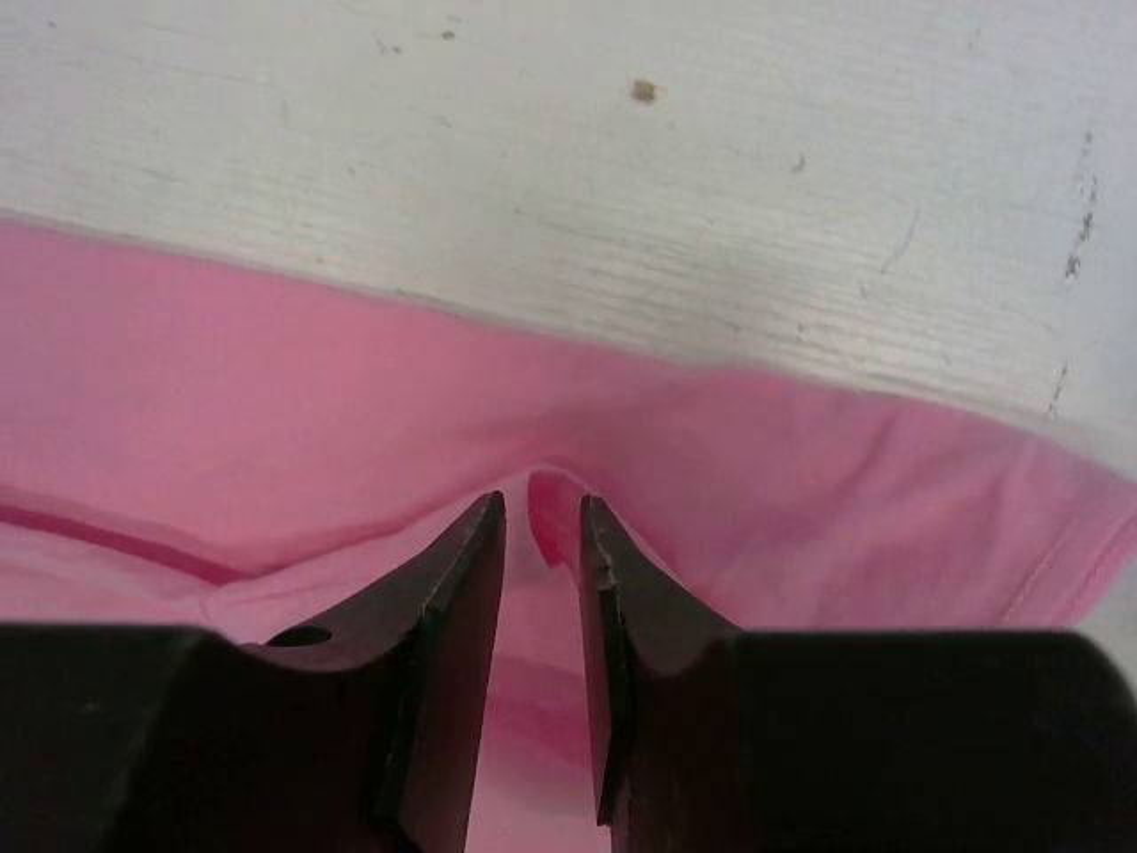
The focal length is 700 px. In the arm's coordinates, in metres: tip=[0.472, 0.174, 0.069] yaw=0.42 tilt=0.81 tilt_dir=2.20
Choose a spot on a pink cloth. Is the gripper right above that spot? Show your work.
Pink cloth: at (274, 436)
Where the gripper would land: (576, 485)
Offset right in the image: about -0.096 m
Offset up in the image: about 0.010 m
Image right, in the arm's axes = (cos(yaw), sin(yaw)) = (cos(0.42), sin(0.42)) = (0.913, 0.408)
Image up, in the arm's axes = (-sin(yaw), cos(yaw)) = (-0.408, 0.913)
Move = offset right * image right + offset up * image up = -0.096 * (0.913, 0.408) + 0.010 * (-0.408, 0.913) = (-0.092, -0.030) m
Goal = tip + move = (0.472, 0.174) + (-0.092, -0.030) = (0.380, 0.144) m
Length of the move = sqrt((-0.092)^2 + (-0.030)^2) = 0.097 m
Lined up (within 0.02 m)? 0.097 >= 0.02, so no
